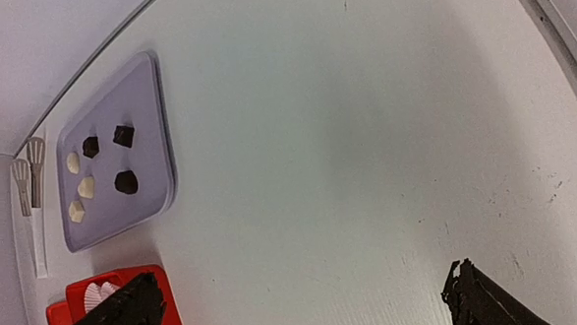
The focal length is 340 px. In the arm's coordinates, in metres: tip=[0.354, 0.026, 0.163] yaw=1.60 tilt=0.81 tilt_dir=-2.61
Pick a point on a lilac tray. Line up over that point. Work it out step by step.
Lilac tray: at (130, 97)
Spot straight below the gripper: (405, 235)
Error right in the image ~ -0.346 m
Error up in the image ~ 0.162 m
Image right, in the arm's axes = (cos(yaw), sin(yaw)) = (cos(1.60), sin(1.60)) = (-0.029, 1.000)
Image up, in the arm's axes = (-sin(yaw), cos(yaw)) = (-1.000, -0.029)
Move = error right * image right + error up * image up = -0.346 * (-0.029, 1.000) + 0.162 * (-1.000, -0.029) = (-0.152, -0.351) m
Target = tip + move = (0.354, 0.026) + (-0.152, -0.351) = (0.202, -0.325) m
Distance to move = sqrt((-0.152)**2 + (-0.351)**2) = 0.382 m
Already lined up (within 0.02 m)? 0.382 >= 0.02, so no
